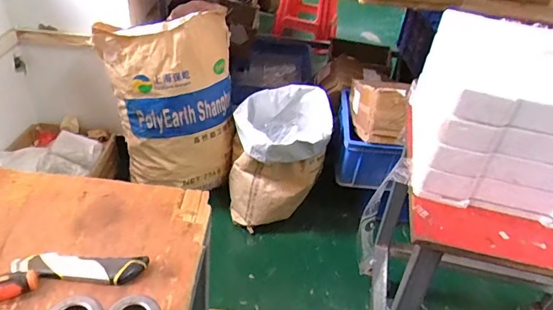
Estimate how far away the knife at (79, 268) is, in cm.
54.6
